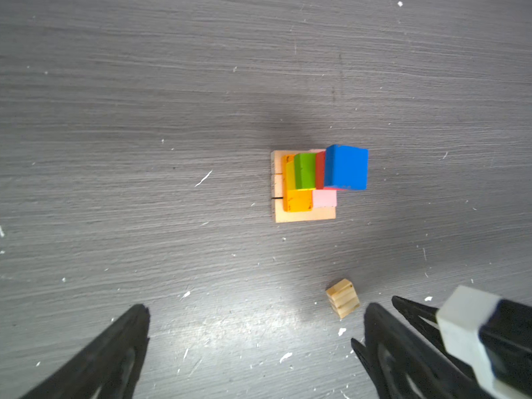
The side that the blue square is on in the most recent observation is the right.
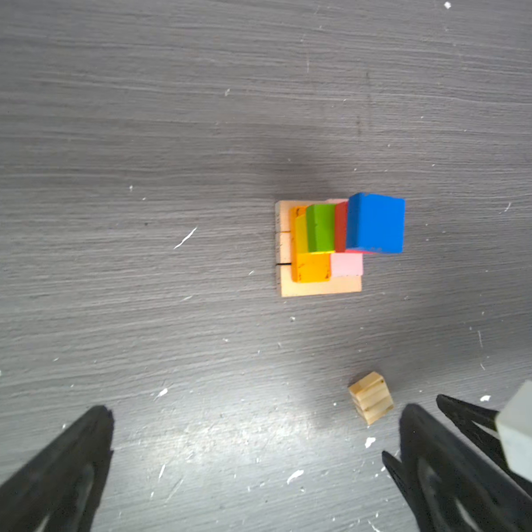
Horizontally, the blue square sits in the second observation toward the right.
